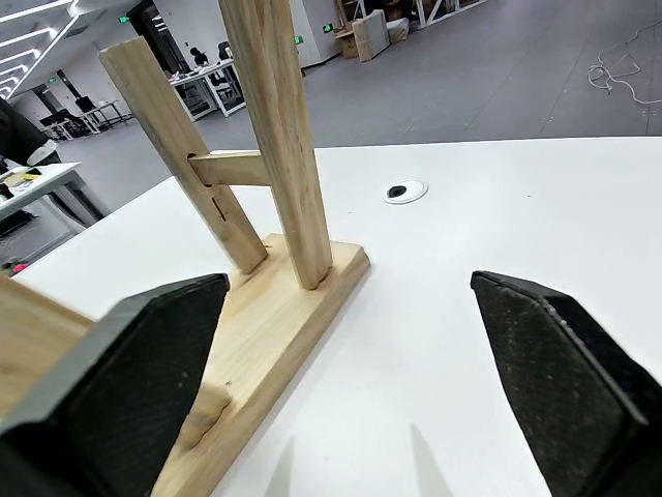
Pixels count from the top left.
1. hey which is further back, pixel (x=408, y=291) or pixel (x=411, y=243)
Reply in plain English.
Seen from the camera, of pixel (x=408, y=291) and pixel (x=411, y=243) the further one is pixel (x=411, y=243).
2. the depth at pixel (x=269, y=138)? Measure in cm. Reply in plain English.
Pixel (x=269, y=138) sits 19.6 cm from the camera.
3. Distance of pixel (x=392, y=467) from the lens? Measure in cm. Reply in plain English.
Along the camera's viewing axis, pixel (x=392, y=467) is 18.7 cm out.
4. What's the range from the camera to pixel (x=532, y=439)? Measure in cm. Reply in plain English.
The z-distance from the camera to pixel (x=532, y=439) is 7.2 cm.
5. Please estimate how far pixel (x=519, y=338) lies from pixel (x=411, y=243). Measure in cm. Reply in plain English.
The distance separating pixel (x=519, y=338) and pixel (x=411, y=243) is roughly 26.2 cm.
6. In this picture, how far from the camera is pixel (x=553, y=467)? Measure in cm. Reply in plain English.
Measured from the camera, pixel (x=553, y=467) is 6.5 cm away.
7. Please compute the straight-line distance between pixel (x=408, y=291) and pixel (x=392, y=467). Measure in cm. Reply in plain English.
The vector from pixel (x=408, y=291) to pixel (x=392, y=467) has a length of 14.0 cm.
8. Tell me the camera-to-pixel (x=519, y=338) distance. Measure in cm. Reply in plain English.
Looking through the camera, pixel (x=519, y=338) is about 7.5 cm away.
